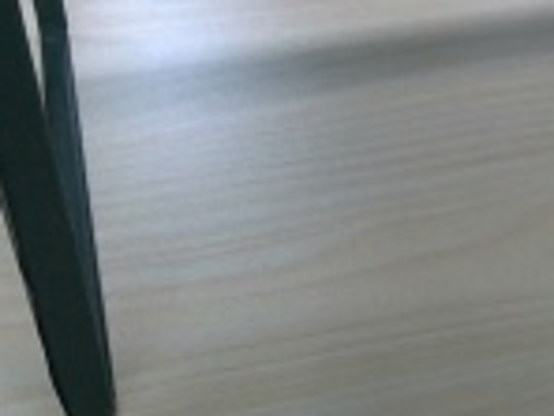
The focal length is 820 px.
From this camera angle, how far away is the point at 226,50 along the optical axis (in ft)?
1.114

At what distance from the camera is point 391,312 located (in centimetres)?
24.3

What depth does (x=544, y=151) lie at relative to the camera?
295 mm

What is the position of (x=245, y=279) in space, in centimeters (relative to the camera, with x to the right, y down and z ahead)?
(-1.0, 2.1, 25.2)

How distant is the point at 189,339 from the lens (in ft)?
0.776

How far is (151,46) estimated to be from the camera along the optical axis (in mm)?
343

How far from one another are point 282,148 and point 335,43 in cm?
7.2

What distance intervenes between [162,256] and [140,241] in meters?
0.010

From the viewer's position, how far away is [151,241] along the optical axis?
263 mm

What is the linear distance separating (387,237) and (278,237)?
35 millimetres

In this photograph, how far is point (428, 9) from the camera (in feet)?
1.193

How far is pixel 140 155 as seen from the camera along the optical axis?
0.964 ft

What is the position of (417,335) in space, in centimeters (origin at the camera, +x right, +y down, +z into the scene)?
(4.0, 3.6, 23.8)

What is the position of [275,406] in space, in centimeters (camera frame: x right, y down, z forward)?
(-0.1, 5.3, 22.1)

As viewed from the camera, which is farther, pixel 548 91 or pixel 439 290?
pixel 548 91

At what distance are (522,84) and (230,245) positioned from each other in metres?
0.143

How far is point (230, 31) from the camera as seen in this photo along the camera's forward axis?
1.149 feet

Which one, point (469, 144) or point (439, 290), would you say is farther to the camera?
point (469, 144)

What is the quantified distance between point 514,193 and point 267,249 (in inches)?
3.47

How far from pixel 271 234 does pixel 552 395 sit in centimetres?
9.7
